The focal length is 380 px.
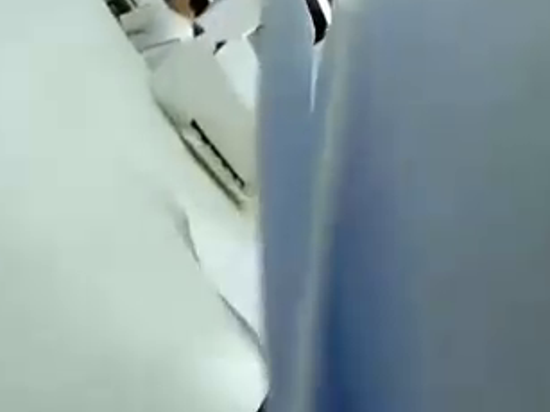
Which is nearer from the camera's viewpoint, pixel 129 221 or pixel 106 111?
pixel 129 221

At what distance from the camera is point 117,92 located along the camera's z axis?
441 mm

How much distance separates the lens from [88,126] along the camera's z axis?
0.883ft

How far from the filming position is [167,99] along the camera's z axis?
728 millimetres

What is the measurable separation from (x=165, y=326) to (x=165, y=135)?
1.537 ft

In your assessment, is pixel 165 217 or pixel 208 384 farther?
pixel 165 217

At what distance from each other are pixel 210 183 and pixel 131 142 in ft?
1.191

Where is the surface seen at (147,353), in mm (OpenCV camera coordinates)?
(-58, 64, 151)

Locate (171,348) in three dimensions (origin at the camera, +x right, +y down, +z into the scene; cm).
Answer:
(-5.4, 6.9, 17.2)

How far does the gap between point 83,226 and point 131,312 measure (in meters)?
0.049

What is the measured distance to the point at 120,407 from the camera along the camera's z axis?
108mm

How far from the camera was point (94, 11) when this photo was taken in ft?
1.997

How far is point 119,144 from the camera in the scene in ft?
1.058

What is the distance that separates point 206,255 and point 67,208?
194 millimetres

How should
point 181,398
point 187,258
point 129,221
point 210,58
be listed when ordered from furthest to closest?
point 210,58 > point 187,258 > point 129,221 > point 181,398

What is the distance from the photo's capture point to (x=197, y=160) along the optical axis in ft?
2.570

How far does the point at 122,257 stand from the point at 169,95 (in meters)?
0.595

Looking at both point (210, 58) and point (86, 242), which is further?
point (210, 58)

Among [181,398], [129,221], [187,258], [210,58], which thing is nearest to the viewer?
[181,398]

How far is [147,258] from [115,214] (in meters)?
0.034

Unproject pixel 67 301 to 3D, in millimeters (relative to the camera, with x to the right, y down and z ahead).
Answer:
(-81, 37, 125)

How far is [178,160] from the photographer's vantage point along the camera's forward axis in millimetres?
567

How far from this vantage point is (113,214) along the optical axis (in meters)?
0.222
